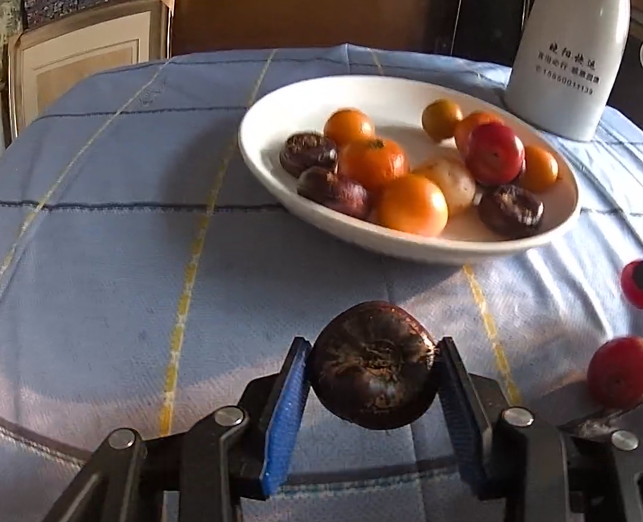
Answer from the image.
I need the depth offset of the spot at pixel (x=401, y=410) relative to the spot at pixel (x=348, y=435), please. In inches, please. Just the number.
-1.6
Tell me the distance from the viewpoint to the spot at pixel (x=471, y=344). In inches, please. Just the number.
6.7
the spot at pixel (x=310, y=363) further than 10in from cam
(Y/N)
N
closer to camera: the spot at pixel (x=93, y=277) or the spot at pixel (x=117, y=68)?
spot at pixel (x=93, y=277)
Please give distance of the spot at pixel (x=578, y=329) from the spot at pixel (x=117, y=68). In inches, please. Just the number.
26.4
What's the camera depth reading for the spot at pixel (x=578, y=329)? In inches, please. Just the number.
6.9
